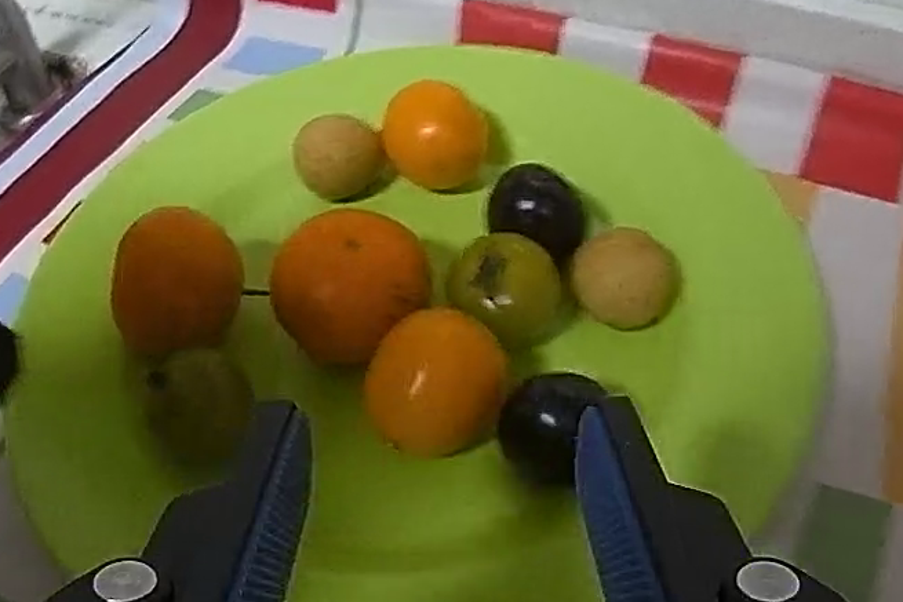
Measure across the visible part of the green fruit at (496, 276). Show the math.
Physical span ≈ 3.0 cm
Edges: (463, 250), (557, 322)
Apparent span = sqrt((557 - 463)^2 + (322 - 250)^2) = 118 px
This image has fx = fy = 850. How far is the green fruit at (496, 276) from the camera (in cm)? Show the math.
Depth = focal length * physical span / apparent span = 850 * 3.0 / 118 = 21.6 cm
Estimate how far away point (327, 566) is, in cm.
17.5
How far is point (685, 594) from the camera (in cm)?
7.5
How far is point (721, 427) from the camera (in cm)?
18.5
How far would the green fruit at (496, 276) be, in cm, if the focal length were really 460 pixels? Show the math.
Depth = focal length * physical span / apparent span = 460 * 3.0 / 118 = 11.7 cm
